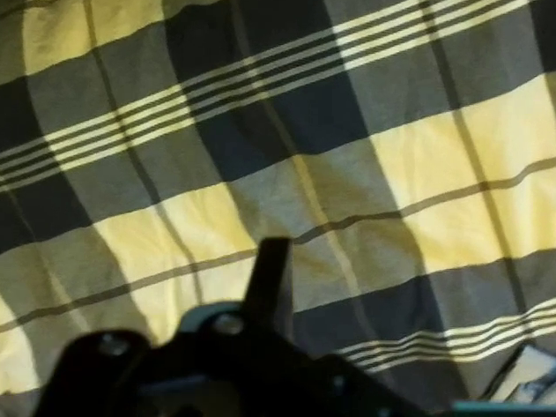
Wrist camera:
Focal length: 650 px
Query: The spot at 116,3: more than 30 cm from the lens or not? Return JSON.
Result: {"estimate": true}
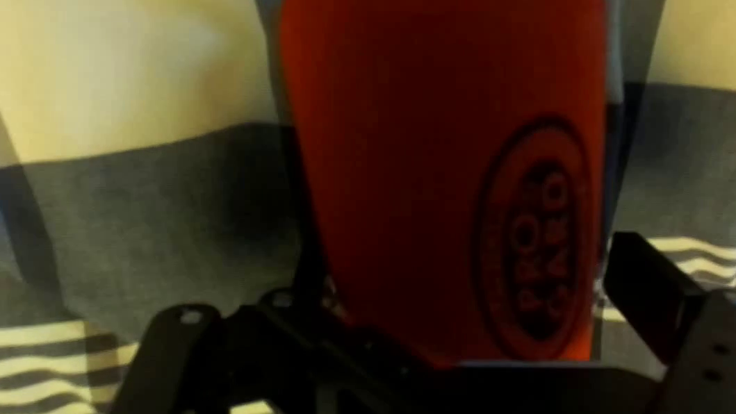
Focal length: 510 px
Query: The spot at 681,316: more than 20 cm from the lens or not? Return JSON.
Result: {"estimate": false}
